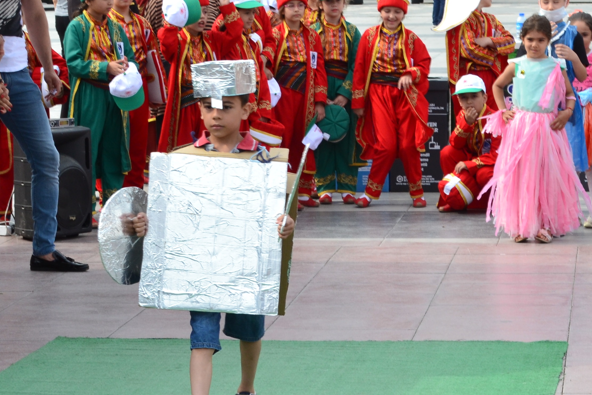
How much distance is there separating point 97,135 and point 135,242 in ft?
17.7

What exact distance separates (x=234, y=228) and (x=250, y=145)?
1.07 ft

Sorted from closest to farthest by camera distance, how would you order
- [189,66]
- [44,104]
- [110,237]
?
[110,237], [44,104], [189,66]

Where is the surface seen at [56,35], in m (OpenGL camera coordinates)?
(-4.34, 2.95, -27.44)

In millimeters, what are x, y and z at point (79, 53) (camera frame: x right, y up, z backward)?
(-1475, 982, -10295)

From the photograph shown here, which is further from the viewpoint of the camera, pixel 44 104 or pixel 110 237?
pixel 44 104

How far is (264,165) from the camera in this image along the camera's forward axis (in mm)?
5288

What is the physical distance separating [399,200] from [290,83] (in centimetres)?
144

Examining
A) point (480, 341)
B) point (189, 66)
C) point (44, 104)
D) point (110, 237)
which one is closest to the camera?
point (110, 237)

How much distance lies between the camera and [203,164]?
5315 millimetres

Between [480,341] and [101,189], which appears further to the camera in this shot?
[101,189]

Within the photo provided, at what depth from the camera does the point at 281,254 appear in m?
5.32

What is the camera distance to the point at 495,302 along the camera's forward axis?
26.4 ft

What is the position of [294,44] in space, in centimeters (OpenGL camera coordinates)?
(-1, 115, -1148)

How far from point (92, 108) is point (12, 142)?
610 millimetres

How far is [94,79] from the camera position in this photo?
10347mm

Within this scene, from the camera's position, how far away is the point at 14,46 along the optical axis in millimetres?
8245

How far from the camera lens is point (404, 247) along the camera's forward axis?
9.92m

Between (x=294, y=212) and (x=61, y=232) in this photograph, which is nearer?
(x=294, y=212)

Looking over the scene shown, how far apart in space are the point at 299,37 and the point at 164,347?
500 cm

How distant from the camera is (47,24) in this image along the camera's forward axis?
9.30 meters

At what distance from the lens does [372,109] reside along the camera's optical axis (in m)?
11.7

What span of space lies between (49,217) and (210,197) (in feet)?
12.3
